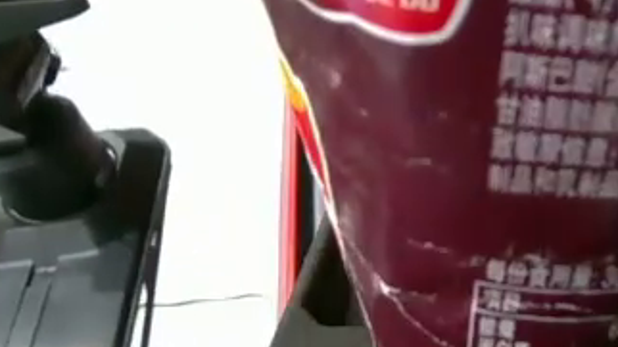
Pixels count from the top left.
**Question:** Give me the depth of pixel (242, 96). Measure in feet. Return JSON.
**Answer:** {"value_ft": 6.2}

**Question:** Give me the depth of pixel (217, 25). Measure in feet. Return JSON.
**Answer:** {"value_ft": 7.1}

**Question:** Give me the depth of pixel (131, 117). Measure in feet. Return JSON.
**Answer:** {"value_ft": 6.7}

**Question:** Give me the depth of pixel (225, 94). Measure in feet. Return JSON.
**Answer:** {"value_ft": 6.3}

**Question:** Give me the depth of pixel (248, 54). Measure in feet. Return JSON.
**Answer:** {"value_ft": 6.6}

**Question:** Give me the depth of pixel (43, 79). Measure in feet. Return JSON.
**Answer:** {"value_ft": 1.6}

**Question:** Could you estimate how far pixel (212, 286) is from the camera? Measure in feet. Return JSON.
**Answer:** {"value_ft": 4.9}

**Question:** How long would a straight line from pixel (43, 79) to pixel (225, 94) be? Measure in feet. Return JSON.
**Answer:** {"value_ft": 4.8}

